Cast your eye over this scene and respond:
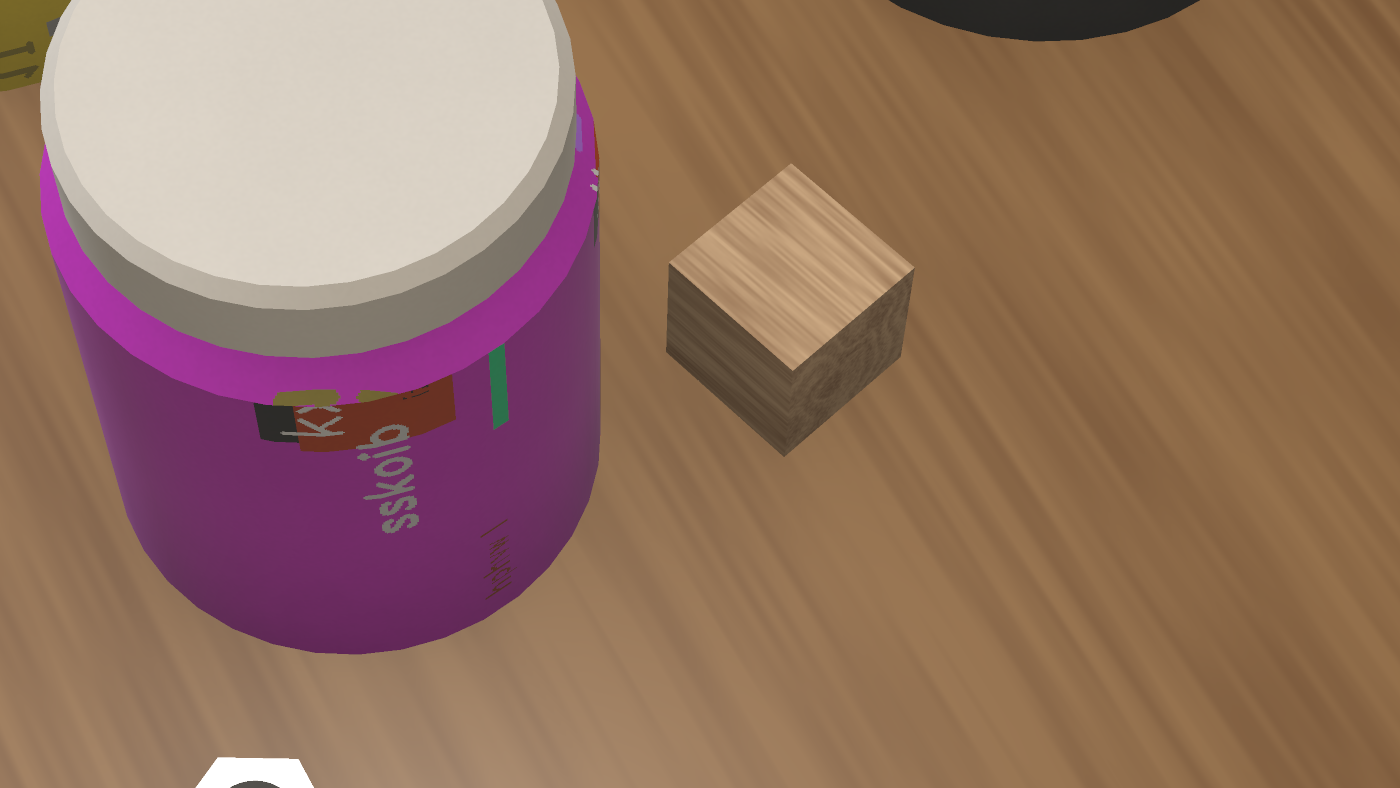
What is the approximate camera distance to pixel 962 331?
477mm

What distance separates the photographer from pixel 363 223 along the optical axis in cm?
36.9

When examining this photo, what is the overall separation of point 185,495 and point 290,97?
6.2cm

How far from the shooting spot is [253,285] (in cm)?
36.4

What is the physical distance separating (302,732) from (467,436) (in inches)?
2.62

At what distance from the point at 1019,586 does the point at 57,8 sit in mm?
172

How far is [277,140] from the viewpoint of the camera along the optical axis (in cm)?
37.5

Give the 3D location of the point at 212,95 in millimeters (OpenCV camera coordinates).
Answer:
(-60, -36, 378)

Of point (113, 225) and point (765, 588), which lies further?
point (765, 588)

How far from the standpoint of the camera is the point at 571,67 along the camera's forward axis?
1.258 feet

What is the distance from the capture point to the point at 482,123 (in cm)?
37.7

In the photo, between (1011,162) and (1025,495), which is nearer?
(1025,495)

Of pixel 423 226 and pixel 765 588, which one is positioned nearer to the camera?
pixel 423 226

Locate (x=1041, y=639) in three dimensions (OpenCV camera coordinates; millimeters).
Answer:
(50, 36, 451)

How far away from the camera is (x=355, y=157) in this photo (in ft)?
1.226

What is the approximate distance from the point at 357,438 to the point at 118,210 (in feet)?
0.139

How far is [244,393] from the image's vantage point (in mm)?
379

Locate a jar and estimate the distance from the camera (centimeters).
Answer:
(333, 299), 36.5 centimeters
